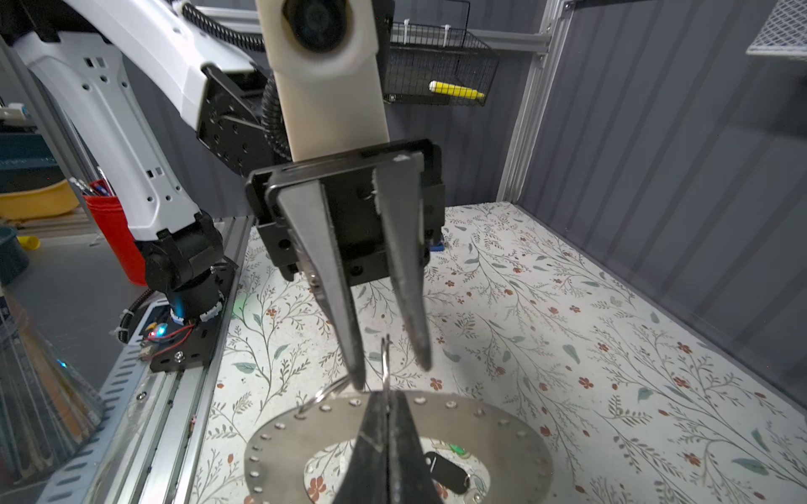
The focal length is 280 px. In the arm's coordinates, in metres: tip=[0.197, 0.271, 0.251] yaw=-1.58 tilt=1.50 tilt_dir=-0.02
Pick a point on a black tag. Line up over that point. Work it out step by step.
Black tag: at (446, 471)
Where the gripper would land: below the image
Gap right in the image ≈ 0.078 m
Gap up in the image ≈ 0.082 m
Image right, in the arm's axes = (cos(yaw), sin(yaw)) = (cos(-1.58), sin(-1.58)) = (-0.009, -1.000)
Image up, in the arm's axes = (-sin(yaw), cos(yaw)) = (1.000, -0.009)
Move = gap right × image right + gap up × image up = 0.078 × (-0.009, -1.000) + 0.082 × (1.000, -0.009) = (0.081, -0.079) m
Goal = tip + move = (0.197, 0.271) + (0.081, -0.079) = (0.278, 0.192) m
Length of the move = √(0.081² + (-0.079)²) = 0.113 m
Lined up already (within 0.02 m)? 0.113 ≥ 0.02, so no
